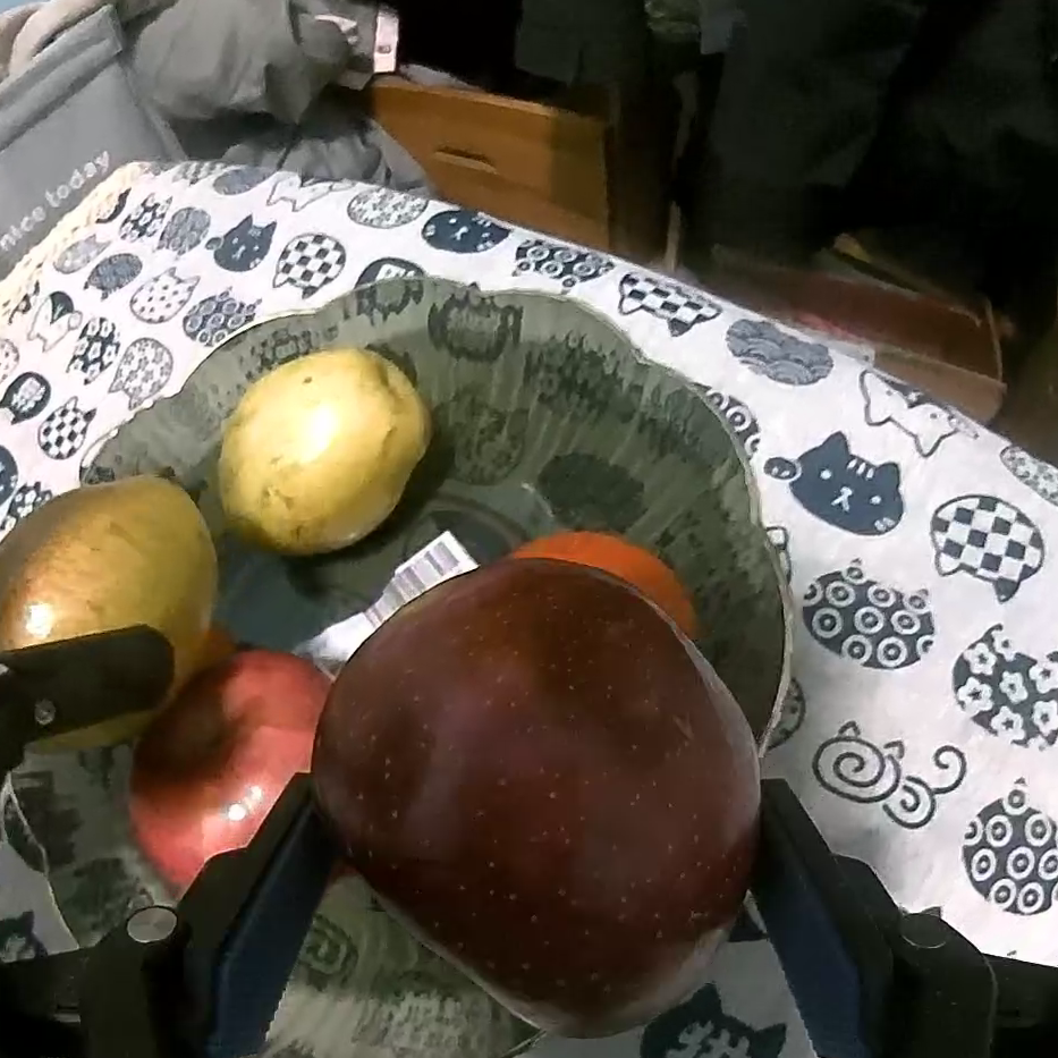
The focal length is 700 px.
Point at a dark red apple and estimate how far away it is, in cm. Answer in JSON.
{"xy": [539, 789], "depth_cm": 8.6}
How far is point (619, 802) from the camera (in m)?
0.09
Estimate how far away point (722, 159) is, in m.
0.37
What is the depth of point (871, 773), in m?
0.18
